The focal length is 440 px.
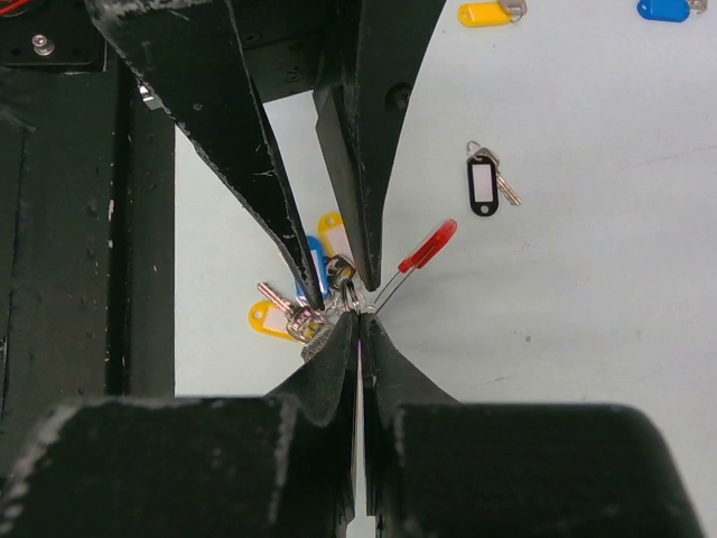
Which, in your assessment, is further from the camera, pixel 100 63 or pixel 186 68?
pixel 100 63

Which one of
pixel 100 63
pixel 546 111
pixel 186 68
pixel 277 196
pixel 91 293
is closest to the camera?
pixel 186 68

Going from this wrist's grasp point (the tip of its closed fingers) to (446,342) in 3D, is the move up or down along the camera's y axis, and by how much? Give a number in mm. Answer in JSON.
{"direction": "down", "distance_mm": 33}

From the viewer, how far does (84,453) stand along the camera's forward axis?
0.03 m

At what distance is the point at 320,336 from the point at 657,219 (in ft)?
0.92

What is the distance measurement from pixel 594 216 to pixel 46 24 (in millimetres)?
436

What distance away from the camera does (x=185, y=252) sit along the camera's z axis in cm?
30.5

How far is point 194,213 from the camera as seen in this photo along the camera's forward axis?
0.31 metres

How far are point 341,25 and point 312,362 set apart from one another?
83 millimetres

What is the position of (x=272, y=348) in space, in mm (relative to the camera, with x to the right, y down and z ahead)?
(-61, 52, 297)

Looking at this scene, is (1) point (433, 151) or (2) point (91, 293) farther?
(1) point (433, 151)

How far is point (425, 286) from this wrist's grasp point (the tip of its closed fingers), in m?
0.17

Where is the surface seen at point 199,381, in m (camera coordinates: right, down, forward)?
(-0.108, 0.073, 0.289)

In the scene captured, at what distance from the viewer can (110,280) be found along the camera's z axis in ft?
0.97

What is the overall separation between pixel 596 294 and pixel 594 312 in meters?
0.01

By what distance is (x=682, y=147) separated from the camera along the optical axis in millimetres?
360

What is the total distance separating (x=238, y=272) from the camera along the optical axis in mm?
305

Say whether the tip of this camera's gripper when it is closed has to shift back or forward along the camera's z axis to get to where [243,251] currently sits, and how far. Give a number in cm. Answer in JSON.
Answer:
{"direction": "forward", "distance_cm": 15.9}

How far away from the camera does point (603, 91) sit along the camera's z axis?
1.190 ft

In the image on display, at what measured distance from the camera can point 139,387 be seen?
289 mm

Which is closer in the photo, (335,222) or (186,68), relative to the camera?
(186,68)

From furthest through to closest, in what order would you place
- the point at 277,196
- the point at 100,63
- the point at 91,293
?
the point at 100,63
the point at 91,293
the point at 277,196

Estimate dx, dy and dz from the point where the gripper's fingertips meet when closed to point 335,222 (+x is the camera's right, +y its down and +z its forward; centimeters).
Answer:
(-1.9, -5.2, 16.8)

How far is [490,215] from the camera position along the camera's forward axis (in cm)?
33.1

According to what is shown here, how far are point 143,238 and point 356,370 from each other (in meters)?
0.27

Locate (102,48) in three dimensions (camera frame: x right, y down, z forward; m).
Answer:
(-0.194, -0.165, 0.321)

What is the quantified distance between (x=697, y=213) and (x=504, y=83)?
187 millimetres
